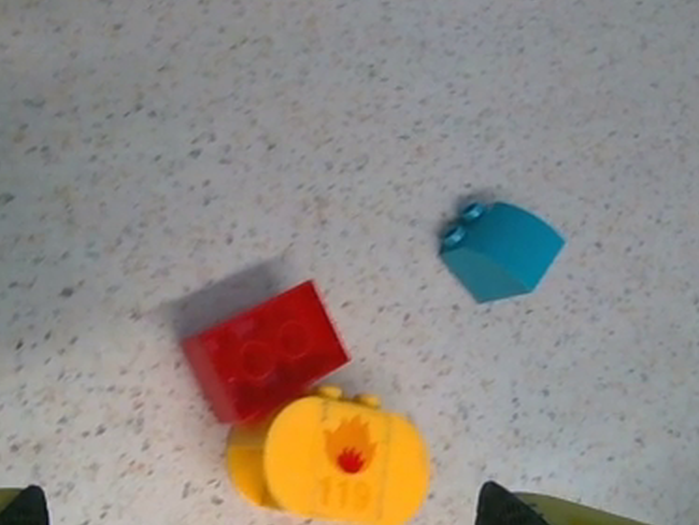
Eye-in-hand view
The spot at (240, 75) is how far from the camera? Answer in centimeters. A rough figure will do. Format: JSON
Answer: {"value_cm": 28}
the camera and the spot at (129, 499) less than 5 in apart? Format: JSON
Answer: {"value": false}
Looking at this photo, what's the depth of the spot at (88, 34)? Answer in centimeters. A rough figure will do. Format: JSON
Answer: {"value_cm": 25}
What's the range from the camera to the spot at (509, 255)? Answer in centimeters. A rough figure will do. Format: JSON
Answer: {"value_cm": 30}
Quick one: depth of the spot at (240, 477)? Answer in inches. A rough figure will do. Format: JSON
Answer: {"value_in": 10}
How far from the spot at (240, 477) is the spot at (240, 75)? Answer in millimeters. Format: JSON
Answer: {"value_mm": 152}
